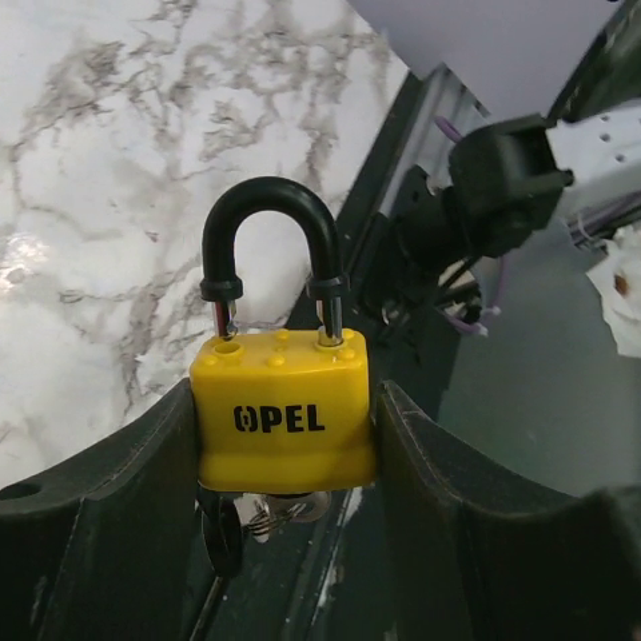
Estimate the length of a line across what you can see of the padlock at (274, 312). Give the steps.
Actual size ≈ 7.6 cm
Edge pixels: (265, 177), (288, 493)
Size in the image = √((288 - 265)² + (493 - 177)²) = 317 px
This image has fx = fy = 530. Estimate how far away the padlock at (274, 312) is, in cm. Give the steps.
Distance from the camera = focal length · actual size / size in the image = 530 · 7.6 / 317 = 12.7 cm
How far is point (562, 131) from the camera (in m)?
0.376
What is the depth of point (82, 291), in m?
0.298
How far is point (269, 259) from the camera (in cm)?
39.0
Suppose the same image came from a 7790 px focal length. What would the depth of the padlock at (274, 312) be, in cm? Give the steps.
Distance from the camera = focal length · actual size / size in the image = 7790 · 7.6 / 317 = 186.8 cm
